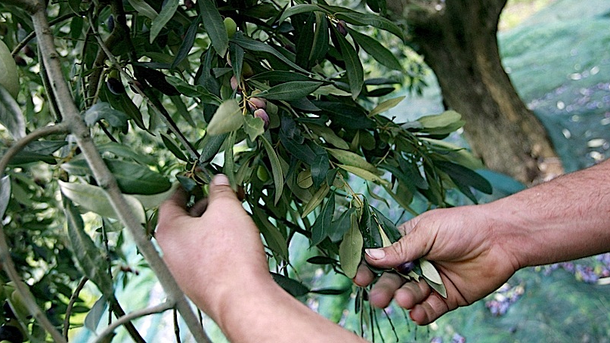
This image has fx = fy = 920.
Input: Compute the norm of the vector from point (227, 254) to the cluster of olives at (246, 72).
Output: That's roughly 8.5 in.
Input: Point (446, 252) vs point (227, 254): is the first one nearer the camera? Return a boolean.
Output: false
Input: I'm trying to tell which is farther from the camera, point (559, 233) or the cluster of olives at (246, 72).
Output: Point (559, 233) is deeper.
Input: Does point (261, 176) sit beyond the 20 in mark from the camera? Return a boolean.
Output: true
